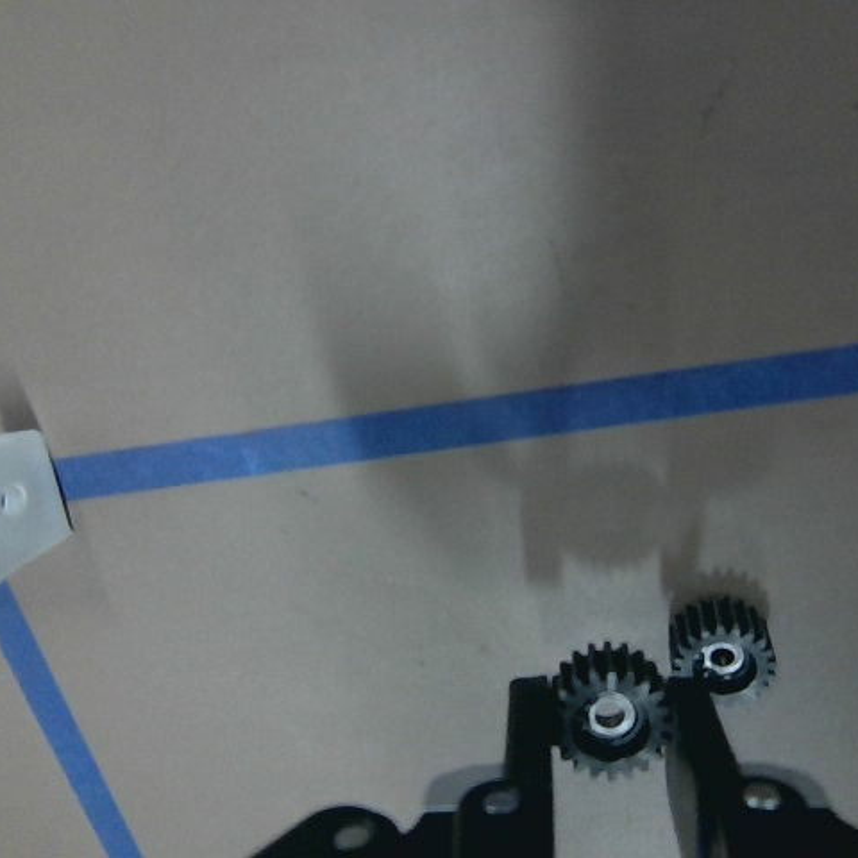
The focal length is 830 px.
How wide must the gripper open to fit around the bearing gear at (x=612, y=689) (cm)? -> 1.9cm
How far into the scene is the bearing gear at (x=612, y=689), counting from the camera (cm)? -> 14.6cm
